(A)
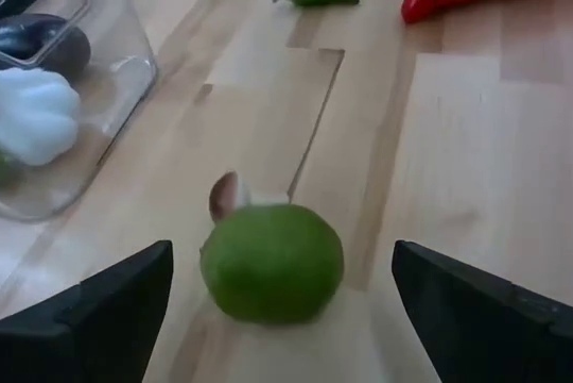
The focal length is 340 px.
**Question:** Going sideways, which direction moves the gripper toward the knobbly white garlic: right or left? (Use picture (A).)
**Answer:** Left

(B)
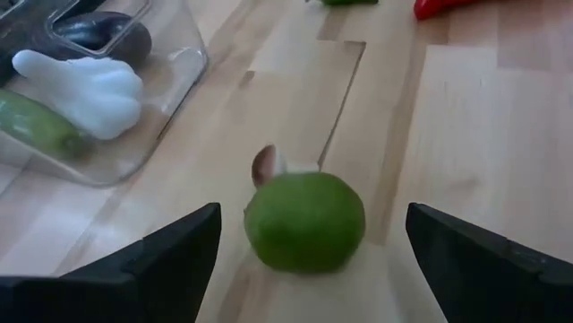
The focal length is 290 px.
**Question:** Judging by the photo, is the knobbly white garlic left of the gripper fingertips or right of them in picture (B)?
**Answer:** Left

